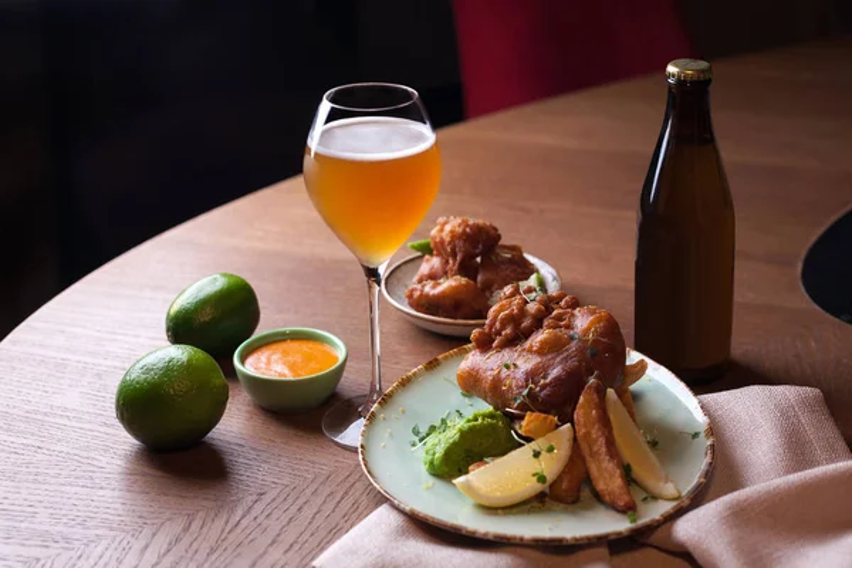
What is the distance between the camera and the fried fish fillet at (541, 354)? Give it in cm. Leave out the unit.
=> 105.6
If I'm looking through this camera, how far away is the brown glass bottle at (686, 239)? Give it in cm. Leave out the unit.
=> 115.6
Say whether the spot at pixel (440, 334) is located less than 50 centimeters from the camera that shot this. True or false?
=> false
distance from camera to the fried potato at (601, 448)? Give it in cm. Leave out the unit.
=> 100.9
How far away from the viewer does the stemmed beer glass at (369, 199) sit? Give it in cm. Leave out the unit.
=> 110.6
What's the camera depth reading for the white ceramic plate at (530, 516)? Give it in cm. Leave out the unit.
=> 99.6
